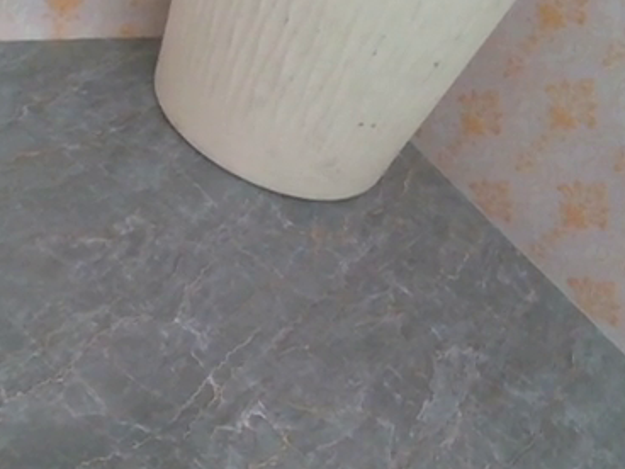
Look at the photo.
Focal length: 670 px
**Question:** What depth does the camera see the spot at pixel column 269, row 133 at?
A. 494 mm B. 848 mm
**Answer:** A

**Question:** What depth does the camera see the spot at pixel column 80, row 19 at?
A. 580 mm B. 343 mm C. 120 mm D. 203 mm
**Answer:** A

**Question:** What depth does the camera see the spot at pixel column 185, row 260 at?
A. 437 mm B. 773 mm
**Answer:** A

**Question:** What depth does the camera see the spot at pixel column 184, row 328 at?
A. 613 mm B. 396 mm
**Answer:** B

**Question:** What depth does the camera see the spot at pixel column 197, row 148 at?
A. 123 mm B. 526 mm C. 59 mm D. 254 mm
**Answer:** B

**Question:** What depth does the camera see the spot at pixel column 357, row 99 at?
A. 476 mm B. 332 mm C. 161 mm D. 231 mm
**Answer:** A

